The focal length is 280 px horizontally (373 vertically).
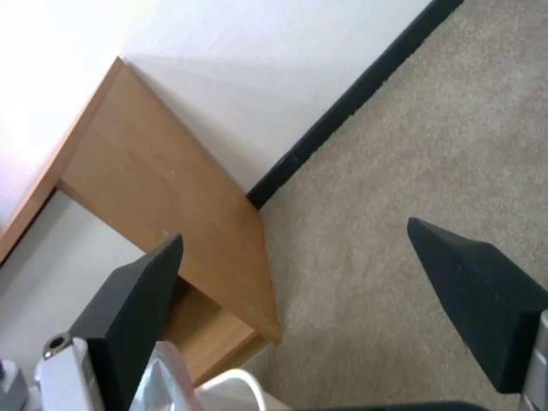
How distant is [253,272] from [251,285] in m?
0.038

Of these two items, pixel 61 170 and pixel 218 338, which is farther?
pixel 218 338

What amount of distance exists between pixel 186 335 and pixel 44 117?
468 millimetres

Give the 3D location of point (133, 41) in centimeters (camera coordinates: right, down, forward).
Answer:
(-28.0, -24.8, 55.0)

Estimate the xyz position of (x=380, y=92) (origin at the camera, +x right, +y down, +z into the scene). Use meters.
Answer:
(0.262, -0.213, 0.686)

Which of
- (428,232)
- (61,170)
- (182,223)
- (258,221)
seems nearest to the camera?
(428,232)

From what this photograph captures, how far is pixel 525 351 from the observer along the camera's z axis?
0.072 metres

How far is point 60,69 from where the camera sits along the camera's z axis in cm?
54.8

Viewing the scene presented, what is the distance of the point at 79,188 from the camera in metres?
0.330

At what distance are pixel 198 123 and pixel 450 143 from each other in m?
0.533

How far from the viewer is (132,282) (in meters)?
0.089

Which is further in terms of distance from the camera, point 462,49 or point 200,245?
point 462,49

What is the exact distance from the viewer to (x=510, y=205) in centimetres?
41.7

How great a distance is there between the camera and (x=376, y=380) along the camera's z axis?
17.01 inches

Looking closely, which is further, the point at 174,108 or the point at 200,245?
the point at 174,108

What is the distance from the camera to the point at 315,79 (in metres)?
0.661

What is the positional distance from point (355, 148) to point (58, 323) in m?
0.625

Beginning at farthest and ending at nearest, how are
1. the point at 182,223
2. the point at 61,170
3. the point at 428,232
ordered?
the point at 182,223 > the point at 61,170 > the point at 428,232

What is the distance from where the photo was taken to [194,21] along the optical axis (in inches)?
21.85

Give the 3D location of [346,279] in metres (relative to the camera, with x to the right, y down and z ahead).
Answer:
(0.140, 0.105, 0.538)

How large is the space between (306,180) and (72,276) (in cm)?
51.8

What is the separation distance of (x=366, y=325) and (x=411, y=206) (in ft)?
0.611

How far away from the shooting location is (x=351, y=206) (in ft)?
1.985
